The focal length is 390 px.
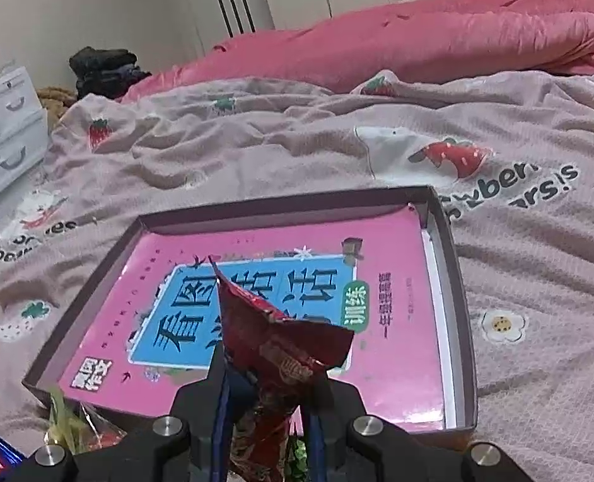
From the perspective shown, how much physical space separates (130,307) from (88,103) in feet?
1.97

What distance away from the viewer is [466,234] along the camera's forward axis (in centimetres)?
30.3

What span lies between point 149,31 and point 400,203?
10.064ft

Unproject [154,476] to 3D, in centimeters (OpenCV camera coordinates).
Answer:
(-2.6, 4.4, 5.8)

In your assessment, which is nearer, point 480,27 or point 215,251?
point 215,251

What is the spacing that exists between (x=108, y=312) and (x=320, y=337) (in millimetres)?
292

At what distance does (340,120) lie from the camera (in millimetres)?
504

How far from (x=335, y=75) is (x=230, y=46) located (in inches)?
34.82

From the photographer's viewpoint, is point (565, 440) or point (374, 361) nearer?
point (565, 440)

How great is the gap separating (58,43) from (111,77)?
0.45 metres

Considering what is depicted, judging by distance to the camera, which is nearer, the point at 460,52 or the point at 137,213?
the point at 137,213

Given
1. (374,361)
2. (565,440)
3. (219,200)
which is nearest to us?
(565,440)

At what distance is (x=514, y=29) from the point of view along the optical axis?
61.7cm

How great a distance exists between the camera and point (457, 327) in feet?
0.73

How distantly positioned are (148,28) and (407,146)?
2991mm

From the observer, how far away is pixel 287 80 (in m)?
0.66

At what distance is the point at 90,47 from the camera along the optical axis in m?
1.95

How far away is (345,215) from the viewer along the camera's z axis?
14.10 inches

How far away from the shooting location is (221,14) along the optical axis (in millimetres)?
2926

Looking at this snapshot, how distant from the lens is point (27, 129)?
1.29 metres

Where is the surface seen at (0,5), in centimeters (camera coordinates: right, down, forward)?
(-151.5, -127.0, 129.6)

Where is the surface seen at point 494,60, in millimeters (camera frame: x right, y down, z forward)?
(386, -347, 620)

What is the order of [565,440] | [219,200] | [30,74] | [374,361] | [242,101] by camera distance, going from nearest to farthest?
1. [565,440]
2. [374,361]
3. [219,200]
4. [242,101]
5. [30,74]
